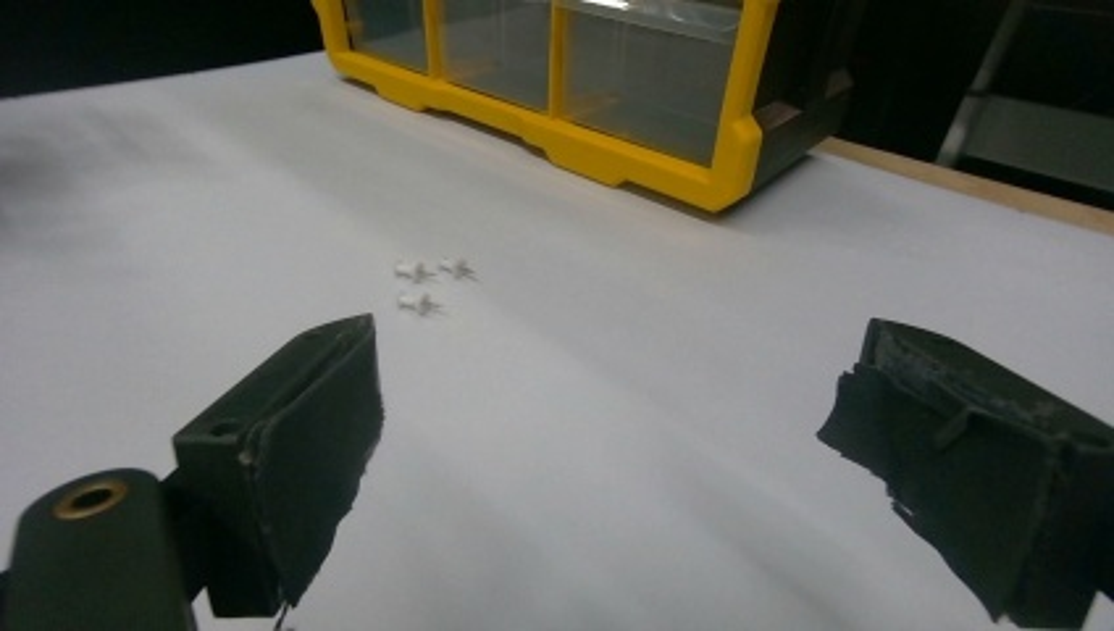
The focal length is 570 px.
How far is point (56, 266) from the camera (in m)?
0.272
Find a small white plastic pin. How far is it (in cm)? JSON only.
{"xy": [453, 266], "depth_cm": 27.3}
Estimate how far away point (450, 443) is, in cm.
19.1
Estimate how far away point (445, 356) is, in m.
0.225
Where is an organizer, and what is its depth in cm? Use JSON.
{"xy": [671, 98], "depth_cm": 30.6}
